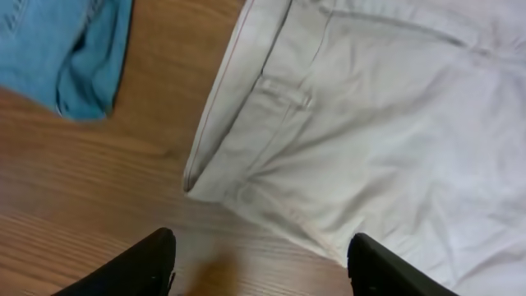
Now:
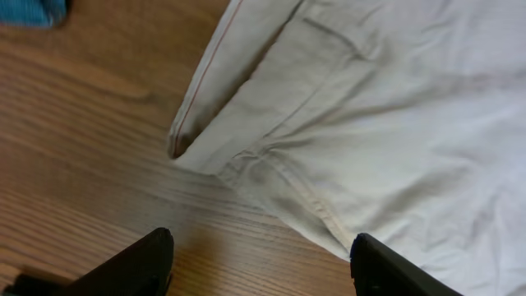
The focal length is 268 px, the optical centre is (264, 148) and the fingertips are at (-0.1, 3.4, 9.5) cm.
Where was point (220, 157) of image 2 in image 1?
[219, 187]
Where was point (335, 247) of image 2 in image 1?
[314, 245]
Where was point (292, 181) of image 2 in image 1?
[270, 198]
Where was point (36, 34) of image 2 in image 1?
[94, 124]
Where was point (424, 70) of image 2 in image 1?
[347, 109]
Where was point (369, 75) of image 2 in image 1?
[310, 118]
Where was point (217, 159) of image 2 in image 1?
[217, 189]
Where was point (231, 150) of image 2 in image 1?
[225, 182]
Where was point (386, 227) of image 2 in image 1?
[348, 225]
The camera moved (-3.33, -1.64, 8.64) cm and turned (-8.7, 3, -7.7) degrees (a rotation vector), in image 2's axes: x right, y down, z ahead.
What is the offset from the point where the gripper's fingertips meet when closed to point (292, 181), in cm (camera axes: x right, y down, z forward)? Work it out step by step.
Match in image 1: (270, 198)
Lens distortion: small
Without the rotation = (270, 198) rotated by (8.7, -3, 7.7) degrees = (252, 156)
Parallax in x = 252 - 292 = -40 px
Pixels from centre = 252 - 264 = -12 px
Depth = (focal length × move right - pixels from centre × move ahead) / parallax = (268 × (-3.33) - (-12) × 8.64) / (-40) = (-892.44 - (-103.68)) / (-40) = -788.76 / (-40) = 19.7 cm
Right of the camera = (x - centre x) × depth / focal length = (292 - 264) × 19.7 / 268 = 2.1 cm
Down from the camera = (y - centre y) × depth / focal length = (181 - 148) × 19.7 / 268 = 2.4 cm
From the fingertips = (right, down, depth) - fingertips = (2.1, 2.4, 19.7) - (-0.1, 3.4, 9.5) = (2.2, -1.0, 10.2) cm
Between the fingers? no
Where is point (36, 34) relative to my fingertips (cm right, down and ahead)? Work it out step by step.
Match in image 1: (94, 124)
Lens distortion: small
Without the rotation = (94, 124) rotated by (8.7, -3, 7.7) degrees = (76, 55)
Parallax in x = 76 - 36 = 40 px
Pixels from centre = 76 - 264 = -188 px
Depth = (focal length × move right - pixels from centre × move ahead) / parallax = (268 × (-3.33) - (-188) × 8.64) / 40 = (-892.44 - (-1624.32)) / 40 = 731.88 / 40 = 18.3 cm
Right of the camera ≈ -15.8 cm
Down from the camera ≈ -7.8 cm
From the fingertips = (right, down, depth) - fingertips = (-15.8, -7.8, 18.3) - (-0.1, 3.4, 9.5) = (-15.7, -11.2, 8.8) cm
Between the fingers? no
